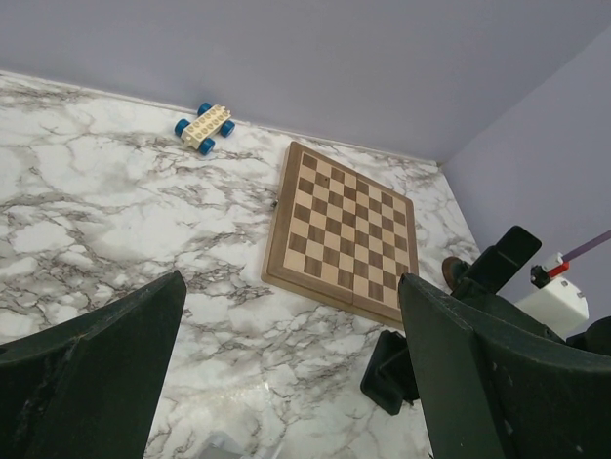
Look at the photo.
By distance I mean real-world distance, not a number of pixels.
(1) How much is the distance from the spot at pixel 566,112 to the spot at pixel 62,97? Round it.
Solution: 91 cm.
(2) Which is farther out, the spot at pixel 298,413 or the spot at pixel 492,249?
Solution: The spot at pixel 492,249.
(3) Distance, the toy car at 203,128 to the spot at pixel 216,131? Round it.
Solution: 3 cm.
